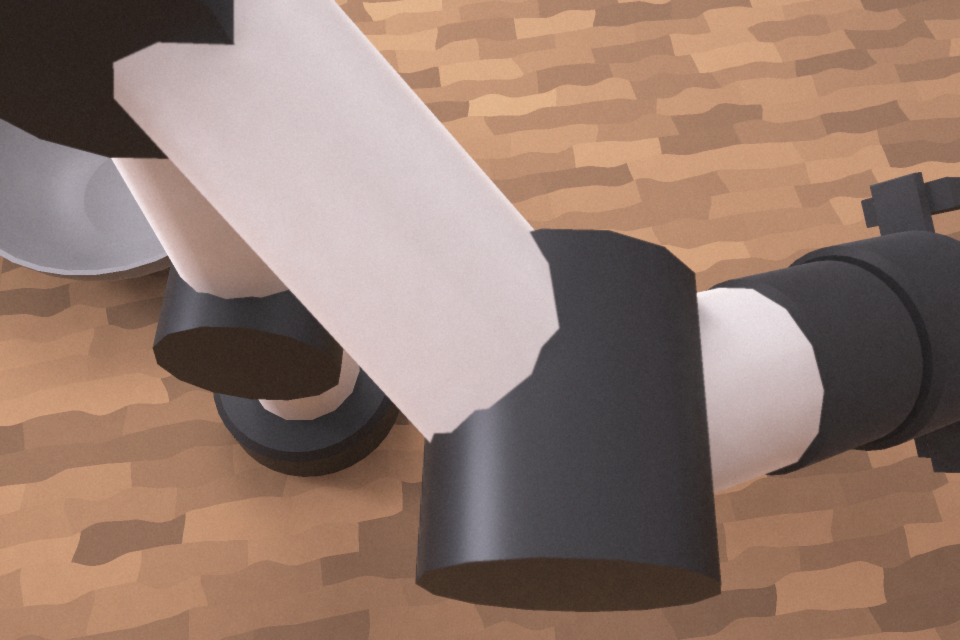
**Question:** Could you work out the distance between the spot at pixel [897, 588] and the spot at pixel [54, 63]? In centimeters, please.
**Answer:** 44.9 cm

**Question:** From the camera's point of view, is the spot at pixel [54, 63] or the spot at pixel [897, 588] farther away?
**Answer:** The spot at pixel [897, 588]

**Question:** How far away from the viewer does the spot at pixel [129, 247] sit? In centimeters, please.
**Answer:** 54.3 cm

